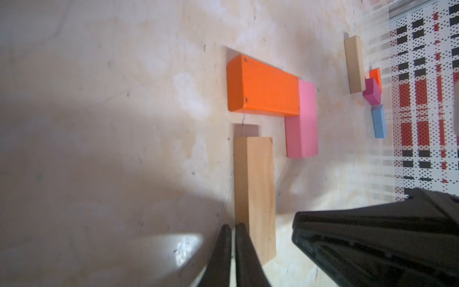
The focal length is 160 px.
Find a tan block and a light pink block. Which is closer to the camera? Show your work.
Tan block: at (254, 189), depth ≈ 9.7 cm
Light pink block: at (304, 124), depth ≈ 13.1 cm
Compare the depths: 9.7 < 13.1
Closer: tan block
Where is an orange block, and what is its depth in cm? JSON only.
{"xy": [265, 91], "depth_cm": 10.2}
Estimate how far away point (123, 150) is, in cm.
6.7
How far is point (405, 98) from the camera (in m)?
0.509
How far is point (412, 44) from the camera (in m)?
0.501
